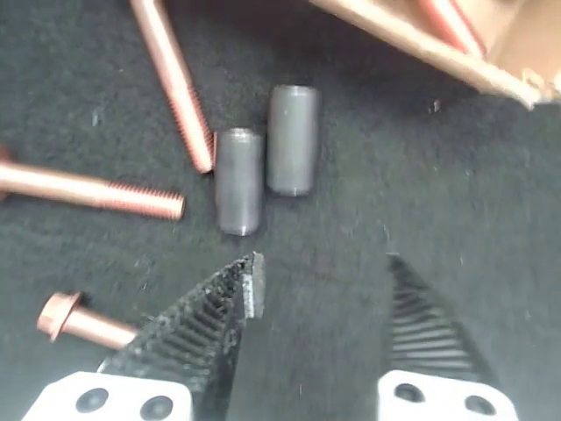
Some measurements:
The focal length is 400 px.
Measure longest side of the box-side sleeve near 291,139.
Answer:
approximately 40 mm
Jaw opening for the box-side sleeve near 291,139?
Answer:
approximately 19 mm
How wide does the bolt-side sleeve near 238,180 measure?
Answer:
approximately 18 mm
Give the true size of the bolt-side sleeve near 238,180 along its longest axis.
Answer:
approximately 40 mm
